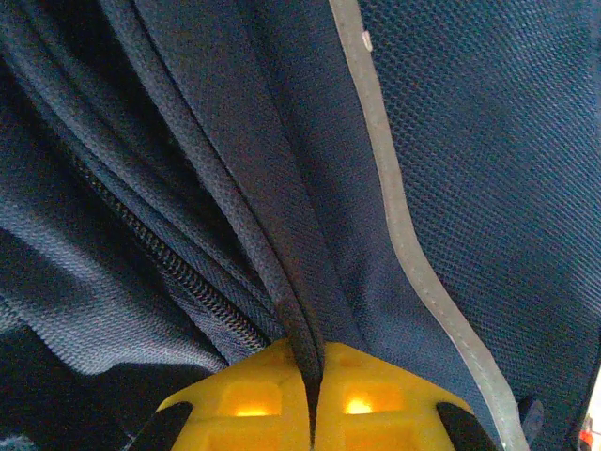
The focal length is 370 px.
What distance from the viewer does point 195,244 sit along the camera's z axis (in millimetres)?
94

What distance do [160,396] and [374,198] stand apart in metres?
0.09

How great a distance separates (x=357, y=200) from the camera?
0.367 ft

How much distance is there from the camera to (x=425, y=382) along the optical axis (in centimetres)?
7.0

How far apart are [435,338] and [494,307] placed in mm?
25

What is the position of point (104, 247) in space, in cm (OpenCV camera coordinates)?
(-4.9, 0.5, 9.4)

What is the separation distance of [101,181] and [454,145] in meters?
0.10

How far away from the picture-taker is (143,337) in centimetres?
9.9

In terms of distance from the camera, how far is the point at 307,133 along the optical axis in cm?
10.3

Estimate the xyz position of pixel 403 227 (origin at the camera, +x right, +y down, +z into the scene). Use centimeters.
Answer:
(3.3, 0.0, 11.8)

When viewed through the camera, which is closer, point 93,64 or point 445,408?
point 445,408

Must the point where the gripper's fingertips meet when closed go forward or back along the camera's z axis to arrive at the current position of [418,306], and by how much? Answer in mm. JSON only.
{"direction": "forward", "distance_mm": 30}

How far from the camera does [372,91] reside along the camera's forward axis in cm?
10.3

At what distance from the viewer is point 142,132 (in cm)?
8.7

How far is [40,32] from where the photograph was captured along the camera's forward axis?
76 millimetres

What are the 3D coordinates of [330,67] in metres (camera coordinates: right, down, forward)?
(0.008, -0.043, 0.100)

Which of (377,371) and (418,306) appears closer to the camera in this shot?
(377,371)

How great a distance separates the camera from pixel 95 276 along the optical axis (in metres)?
0.09

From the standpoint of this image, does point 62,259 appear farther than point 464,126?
No

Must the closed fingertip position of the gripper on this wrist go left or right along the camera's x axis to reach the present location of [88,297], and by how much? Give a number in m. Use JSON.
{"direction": "left", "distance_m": 0.055}

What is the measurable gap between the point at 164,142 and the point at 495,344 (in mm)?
132

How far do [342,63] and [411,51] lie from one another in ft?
0.07

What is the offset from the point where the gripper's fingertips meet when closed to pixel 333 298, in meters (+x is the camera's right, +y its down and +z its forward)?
(0.009, -0.014, 0.014)

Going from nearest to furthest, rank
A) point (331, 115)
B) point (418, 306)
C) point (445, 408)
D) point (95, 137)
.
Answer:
point (445, 408), point (95, 137), point (331, 115), point (418, 306)

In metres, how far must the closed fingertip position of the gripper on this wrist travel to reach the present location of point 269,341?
0.01

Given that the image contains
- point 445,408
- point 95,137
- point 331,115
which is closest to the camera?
point 445,408
